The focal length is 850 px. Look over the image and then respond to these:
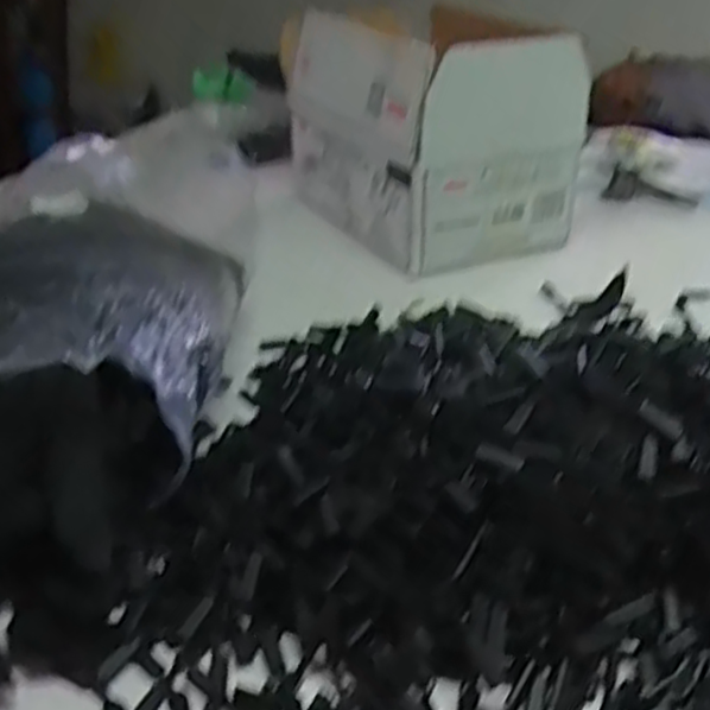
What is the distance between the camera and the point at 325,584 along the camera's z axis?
410mm

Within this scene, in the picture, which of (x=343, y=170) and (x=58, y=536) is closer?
(x=58, y=536)

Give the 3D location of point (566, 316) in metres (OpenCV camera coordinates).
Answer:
(0.183, -0.033, 0.737)

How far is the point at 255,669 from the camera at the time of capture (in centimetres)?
40.0

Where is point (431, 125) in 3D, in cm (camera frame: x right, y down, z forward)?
(6.4, -19.2, 71.7)

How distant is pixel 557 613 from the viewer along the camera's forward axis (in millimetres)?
394

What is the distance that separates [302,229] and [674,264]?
0.443m

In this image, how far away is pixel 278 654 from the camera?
0.405 metres

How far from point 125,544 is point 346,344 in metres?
0.280

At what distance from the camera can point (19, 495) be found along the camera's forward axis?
0.442 metres

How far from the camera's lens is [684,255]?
0.969 meters

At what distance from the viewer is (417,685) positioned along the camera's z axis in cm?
38.2

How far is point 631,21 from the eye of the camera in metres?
2.327

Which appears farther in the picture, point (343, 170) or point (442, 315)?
point (343, 170)

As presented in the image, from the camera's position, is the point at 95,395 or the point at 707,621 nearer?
the point at 707,621

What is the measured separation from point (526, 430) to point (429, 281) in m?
0.384

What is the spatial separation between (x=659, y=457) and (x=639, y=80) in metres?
1.881

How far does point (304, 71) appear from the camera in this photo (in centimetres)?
91.2

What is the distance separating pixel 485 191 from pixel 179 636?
0.509 m

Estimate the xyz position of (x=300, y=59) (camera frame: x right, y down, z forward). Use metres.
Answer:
(-0.057, -0.314, 0.911)

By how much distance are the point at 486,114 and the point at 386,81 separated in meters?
0.093

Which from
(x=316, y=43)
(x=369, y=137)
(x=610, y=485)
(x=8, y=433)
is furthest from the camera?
(x=316, y=43)

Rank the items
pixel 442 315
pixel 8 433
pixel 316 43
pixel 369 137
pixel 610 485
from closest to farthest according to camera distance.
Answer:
pixel 610 485
pixel 8 433
pixel 442 315
pixel 369 137
pixel 316 43
